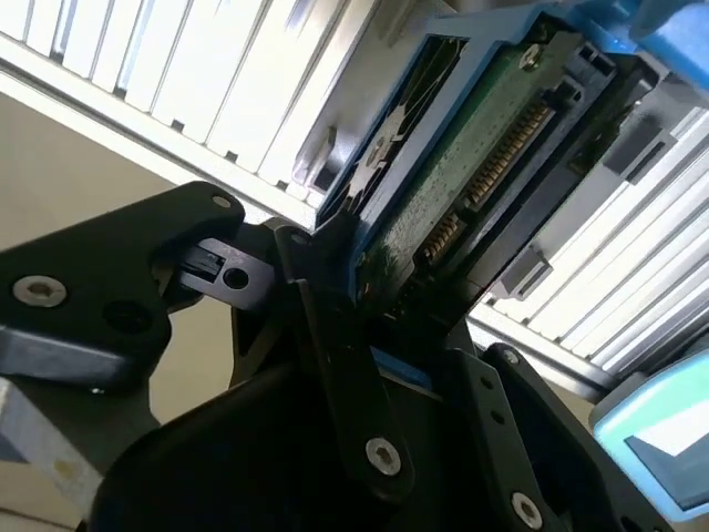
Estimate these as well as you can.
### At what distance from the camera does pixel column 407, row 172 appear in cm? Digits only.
12.5

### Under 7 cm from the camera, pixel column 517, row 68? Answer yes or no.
No.

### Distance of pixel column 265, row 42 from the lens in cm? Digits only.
27.8

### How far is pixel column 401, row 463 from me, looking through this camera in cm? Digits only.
6.7

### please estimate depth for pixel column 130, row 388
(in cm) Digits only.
6.7

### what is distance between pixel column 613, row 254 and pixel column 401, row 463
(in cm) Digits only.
34.2

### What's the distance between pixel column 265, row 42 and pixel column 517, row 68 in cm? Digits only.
22.2

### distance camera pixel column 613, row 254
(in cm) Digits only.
34.4

